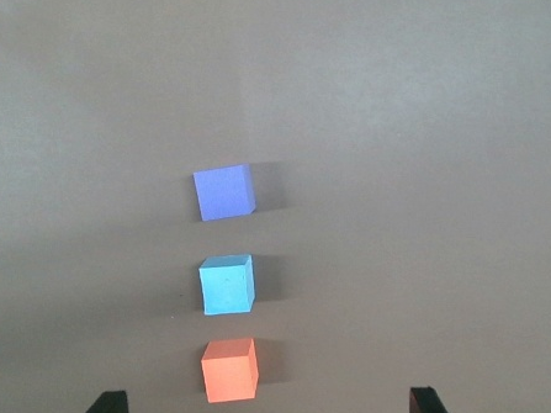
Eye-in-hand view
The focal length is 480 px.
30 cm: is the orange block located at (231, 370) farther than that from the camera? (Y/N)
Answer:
Y.
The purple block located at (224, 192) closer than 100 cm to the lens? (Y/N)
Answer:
Y.
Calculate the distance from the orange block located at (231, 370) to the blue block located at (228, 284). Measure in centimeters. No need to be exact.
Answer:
Straight line: 12 cm.
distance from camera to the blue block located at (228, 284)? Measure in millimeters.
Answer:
Depth: 587 mm.
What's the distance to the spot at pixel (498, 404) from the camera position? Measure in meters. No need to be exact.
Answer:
The camera is 0.65 m from the spot at pixel (498, 404).
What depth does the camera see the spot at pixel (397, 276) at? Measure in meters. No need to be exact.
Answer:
The spot at pixel (397, 276) sits about 0.64 m away.
